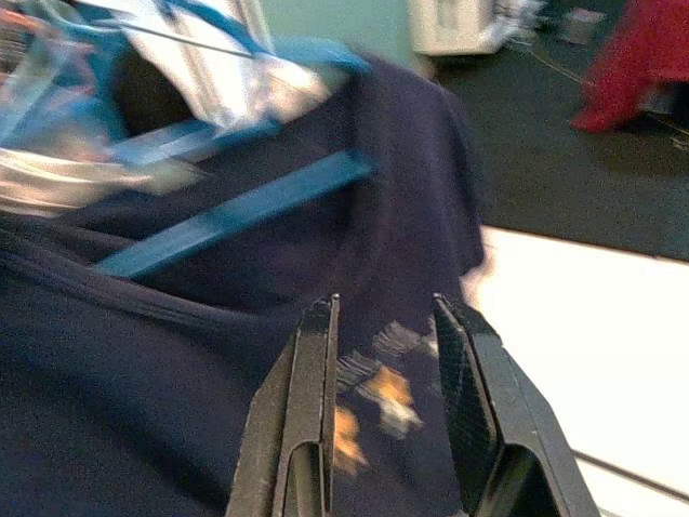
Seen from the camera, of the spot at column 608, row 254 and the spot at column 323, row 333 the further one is the spot at column 608, row 254.
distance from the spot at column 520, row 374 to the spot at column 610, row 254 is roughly 104 centimetres
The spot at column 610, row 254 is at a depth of 96 centimetres.
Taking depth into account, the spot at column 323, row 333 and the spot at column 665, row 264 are 111 centimetres apart.
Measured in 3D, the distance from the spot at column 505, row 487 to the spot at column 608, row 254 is 105 centimetres.
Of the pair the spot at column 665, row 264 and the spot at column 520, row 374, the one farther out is the spot at column 665, row 264.
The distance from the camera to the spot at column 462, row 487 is 8 centimetres.
